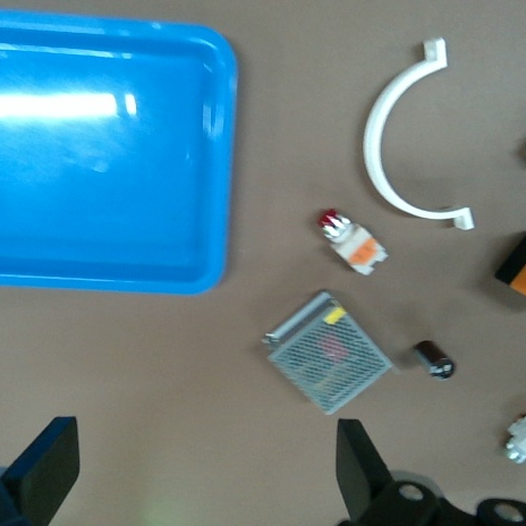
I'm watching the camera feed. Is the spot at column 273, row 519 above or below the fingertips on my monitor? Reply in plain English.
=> In the photo, the spot at column 273, row 519 is below the fingertips.
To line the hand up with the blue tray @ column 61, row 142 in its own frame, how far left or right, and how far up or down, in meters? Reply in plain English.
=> The alignment correction needed for the blue tray @ column 61, row 142 in the gripper's own frame is 0.171 m left and 0.176 m up.
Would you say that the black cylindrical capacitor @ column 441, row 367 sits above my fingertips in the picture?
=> Yep.
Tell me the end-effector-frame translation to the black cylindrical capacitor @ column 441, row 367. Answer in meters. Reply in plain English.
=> Measured from the fingertips in the tool frame, the black cylindrical capacitor @ column 441, row 367 lies 0.250 m right, 0.073 m down and 0.339 m forward.
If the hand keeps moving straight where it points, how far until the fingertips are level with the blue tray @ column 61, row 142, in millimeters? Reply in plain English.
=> The forward offset of the blue tray @ column 61, row 142 from the gripper's fingertips along the gripper's axis is 308 mm.
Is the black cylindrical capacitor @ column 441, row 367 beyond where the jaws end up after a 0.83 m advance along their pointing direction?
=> nope
